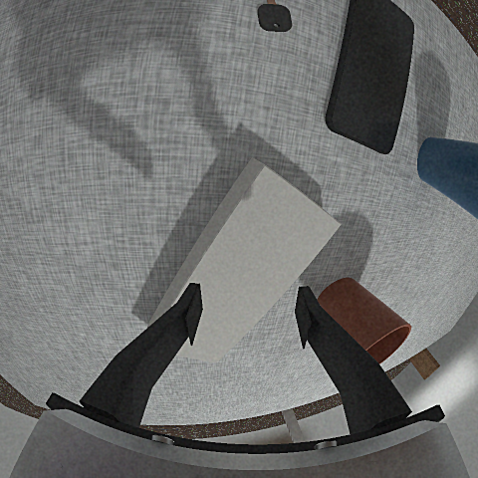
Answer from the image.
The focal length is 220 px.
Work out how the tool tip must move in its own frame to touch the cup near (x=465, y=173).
right by 0.190 meters / up by 0.077 meters / forward by 0.049 meters
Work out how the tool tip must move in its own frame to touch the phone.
right by 0.097 meters / up by 0.145 meters / forward by 0.075 meters
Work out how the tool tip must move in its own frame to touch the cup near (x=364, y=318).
right by 0.106 meters / down by 0.063 meters / forward by 0.049 meters
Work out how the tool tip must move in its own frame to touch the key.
right by 0.016 meters / up by 0.173 meters / forward by 0.055 meters
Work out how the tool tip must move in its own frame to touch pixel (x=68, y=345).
left by 0.227 meters / down by 0.127 meters / forward by 0.035 meters
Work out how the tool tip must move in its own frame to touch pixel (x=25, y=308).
left by 0.255 meters / down by 0.063 meters / forward by 0.019 meters
